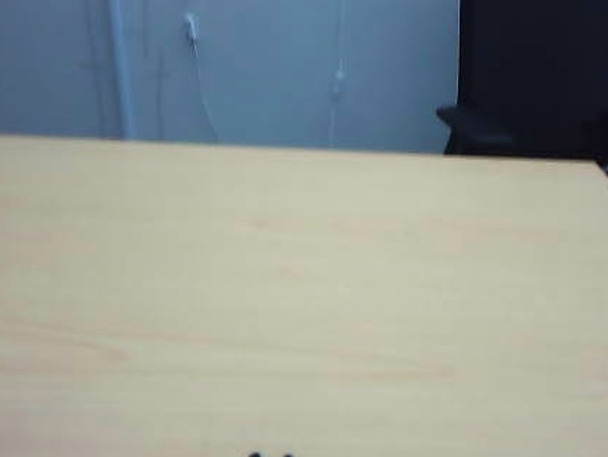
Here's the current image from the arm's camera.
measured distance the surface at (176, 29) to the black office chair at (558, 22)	99.7 cm
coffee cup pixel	Not in frame
